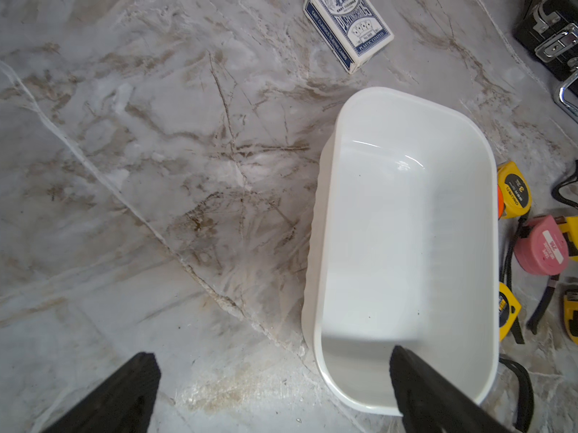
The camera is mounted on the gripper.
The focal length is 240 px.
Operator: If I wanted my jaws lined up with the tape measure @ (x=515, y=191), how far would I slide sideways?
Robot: 11.0in right
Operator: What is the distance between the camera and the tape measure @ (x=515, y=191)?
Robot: ~11.1in
